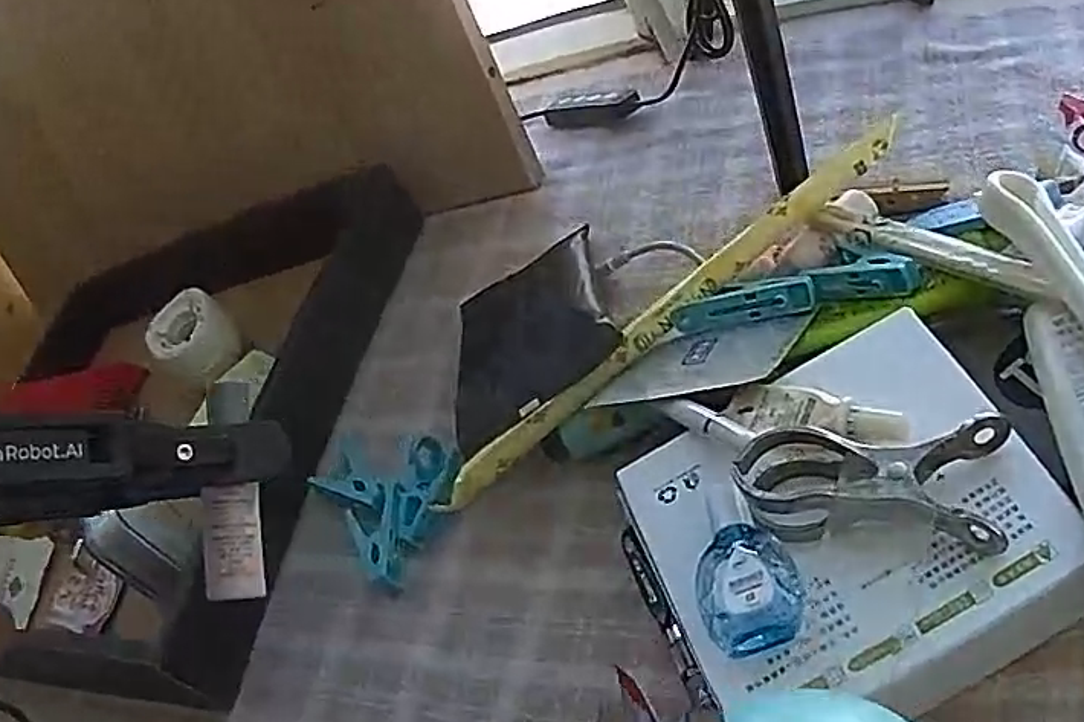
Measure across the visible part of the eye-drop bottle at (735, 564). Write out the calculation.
Real span ≈ 2.9 cm
Edge pixels: (695, 587), (779, 539)
Span in pixels = √((779 - 695)² + (587 - 539)²) = 97 px
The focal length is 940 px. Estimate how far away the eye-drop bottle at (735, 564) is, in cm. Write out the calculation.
Depth = focal length · real span / span in pixels = 940 · 2.9 / 97 = 28.1 cm
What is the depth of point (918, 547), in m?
0.27
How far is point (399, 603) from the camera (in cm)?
38.7
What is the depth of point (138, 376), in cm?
58.9
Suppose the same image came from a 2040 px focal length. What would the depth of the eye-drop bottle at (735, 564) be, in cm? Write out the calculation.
Depth = focal length · real span / span in pixels = 2040 · 2.9 / 97 = 61.0 cm
